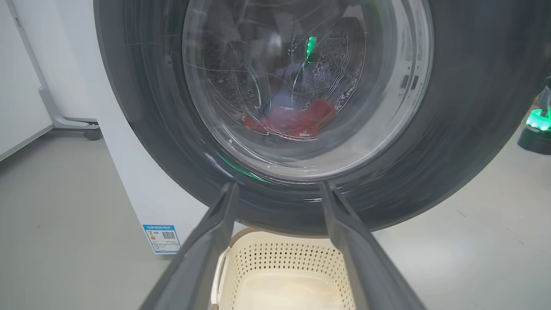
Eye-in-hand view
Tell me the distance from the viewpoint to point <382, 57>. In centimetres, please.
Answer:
Depth: 30.7 centimetres.
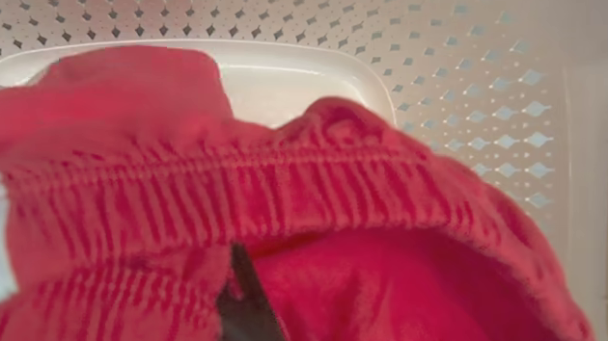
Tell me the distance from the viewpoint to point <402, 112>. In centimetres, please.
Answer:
Depth: 23.2 centimetres.
